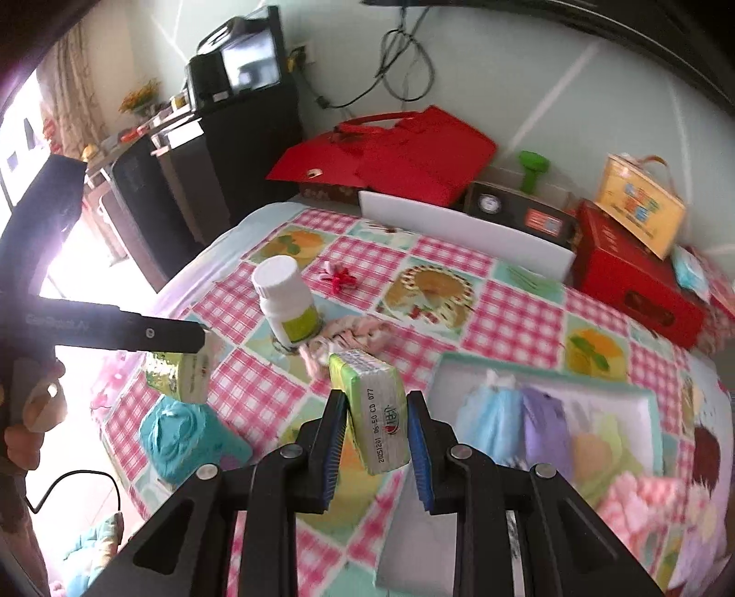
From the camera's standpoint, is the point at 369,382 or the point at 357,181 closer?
the point at 369,382

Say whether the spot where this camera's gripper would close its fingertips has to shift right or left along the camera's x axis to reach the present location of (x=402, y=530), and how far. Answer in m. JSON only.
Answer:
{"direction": "right", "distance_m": 0.025}

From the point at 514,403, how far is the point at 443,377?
0.263 feet

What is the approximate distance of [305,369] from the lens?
0.313 m

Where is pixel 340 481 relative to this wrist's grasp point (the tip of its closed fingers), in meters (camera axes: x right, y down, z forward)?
(-0.031, 0.110, 0.103)

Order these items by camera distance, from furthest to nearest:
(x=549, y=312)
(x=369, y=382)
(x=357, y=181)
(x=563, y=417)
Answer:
1. (x=357, y=181)
2. (x=549, y=312)
3. (x=563, y=417)
4. (x=369, y=382)

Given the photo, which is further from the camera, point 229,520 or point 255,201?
point 255,201

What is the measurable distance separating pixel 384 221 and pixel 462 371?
1.168ft

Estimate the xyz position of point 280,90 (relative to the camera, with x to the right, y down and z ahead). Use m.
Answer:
(-0.257, -0.651, 0.555)

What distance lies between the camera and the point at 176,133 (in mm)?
641

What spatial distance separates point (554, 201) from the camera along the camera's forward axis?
0.553 meters

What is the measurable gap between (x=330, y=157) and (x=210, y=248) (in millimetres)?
348

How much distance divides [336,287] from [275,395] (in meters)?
0.160

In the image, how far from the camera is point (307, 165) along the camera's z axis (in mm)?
600

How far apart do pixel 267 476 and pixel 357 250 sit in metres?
0.402

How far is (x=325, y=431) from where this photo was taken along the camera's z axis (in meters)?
0.086

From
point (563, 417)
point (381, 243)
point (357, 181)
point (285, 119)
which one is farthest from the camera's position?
point (285, 119)

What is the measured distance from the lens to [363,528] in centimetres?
20.3

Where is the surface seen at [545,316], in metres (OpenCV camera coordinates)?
(0.231, -0.010, 0.327)

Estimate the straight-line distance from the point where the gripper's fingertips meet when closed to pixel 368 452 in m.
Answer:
0.026

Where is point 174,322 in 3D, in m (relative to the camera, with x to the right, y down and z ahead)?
(-0.110, -0.001, 0.130)

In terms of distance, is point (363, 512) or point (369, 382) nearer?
point (369, 382)

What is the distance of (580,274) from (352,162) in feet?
1.709

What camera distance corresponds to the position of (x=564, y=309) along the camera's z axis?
0.331m

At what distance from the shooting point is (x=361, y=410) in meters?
0.108

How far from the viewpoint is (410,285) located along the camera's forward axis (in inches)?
14.99

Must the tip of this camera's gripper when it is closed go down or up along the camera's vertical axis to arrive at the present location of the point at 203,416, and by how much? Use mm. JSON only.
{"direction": "down", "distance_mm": 39}
